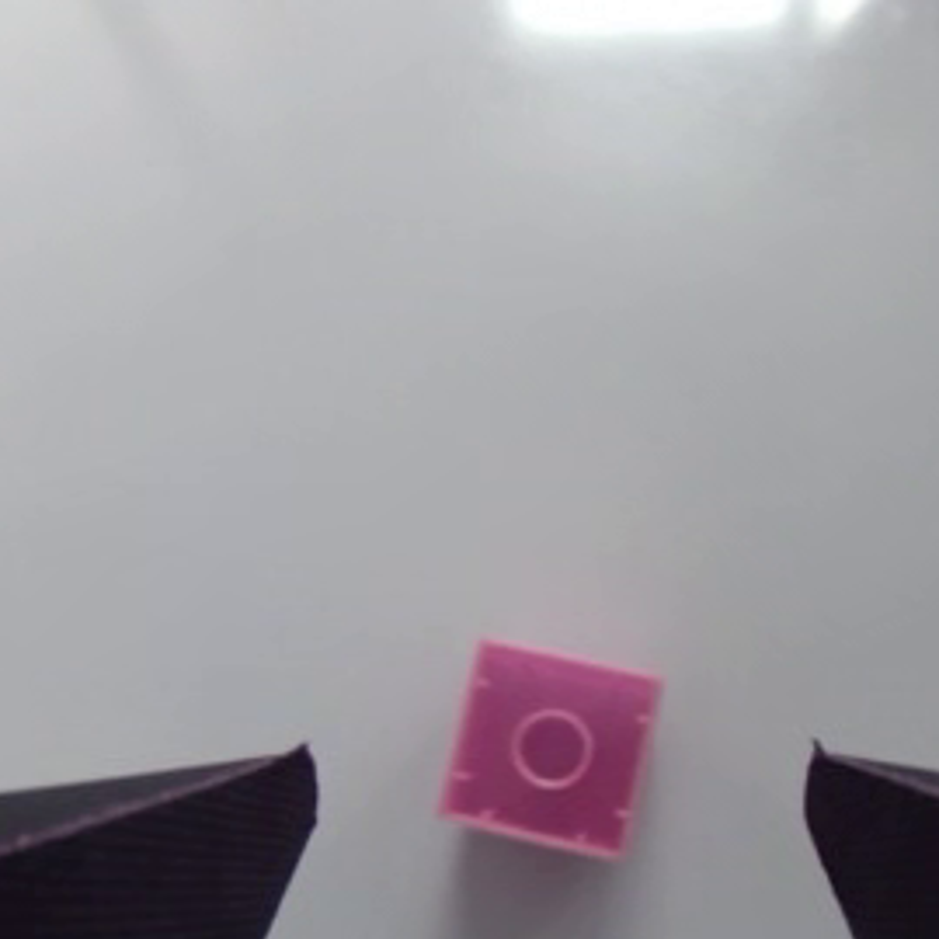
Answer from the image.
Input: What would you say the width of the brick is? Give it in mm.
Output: roughly 31 millimetres
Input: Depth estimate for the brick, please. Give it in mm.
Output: Roughly 131 millimetres.
